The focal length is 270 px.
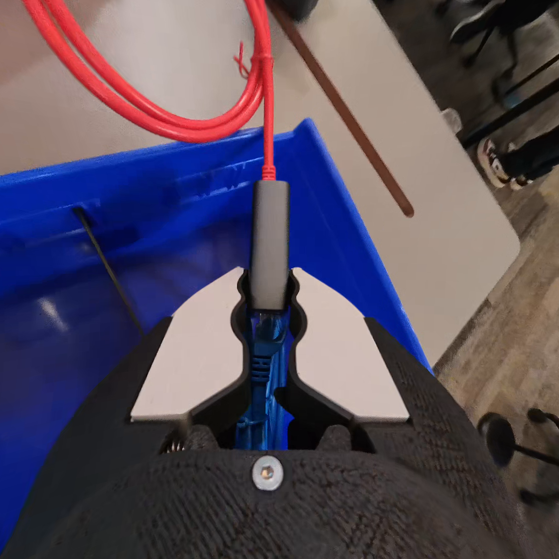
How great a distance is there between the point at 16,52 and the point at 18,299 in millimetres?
201

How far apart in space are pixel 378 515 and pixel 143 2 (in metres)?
0.407

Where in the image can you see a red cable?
(146, 108)

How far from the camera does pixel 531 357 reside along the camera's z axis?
5.023 ft

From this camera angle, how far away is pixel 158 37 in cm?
26.3

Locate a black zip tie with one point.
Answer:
(108, 267)

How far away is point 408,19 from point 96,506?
7.876 ft

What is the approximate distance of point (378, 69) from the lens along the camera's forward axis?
0.376 metres

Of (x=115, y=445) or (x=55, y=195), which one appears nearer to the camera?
(x=115, y=445)

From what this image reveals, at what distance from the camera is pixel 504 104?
6.127 ft

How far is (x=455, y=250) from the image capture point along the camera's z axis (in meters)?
0.367

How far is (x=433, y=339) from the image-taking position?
322 millimetres

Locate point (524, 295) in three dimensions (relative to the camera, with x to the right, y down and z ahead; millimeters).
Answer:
(1425, 97, 1605)

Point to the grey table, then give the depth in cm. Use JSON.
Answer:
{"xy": [382, 115], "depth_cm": 36.2}

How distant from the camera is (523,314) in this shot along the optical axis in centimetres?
156.9

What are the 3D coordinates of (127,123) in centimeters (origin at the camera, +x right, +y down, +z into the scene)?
(-13.5, -13.7, 23.5)

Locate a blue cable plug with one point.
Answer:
(264, 351)

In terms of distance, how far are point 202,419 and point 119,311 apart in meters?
0.176

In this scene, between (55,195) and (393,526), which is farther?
(55,195)

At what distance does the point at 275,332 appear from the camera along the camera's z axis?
0.120 m

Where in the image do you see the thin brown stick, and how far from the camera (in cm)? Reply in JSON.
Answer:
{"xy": [340, 108], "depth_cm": 33.7}

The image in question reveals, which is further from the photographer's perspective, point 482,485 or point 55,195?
point 55,195

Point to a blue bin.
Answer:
(91, 245)
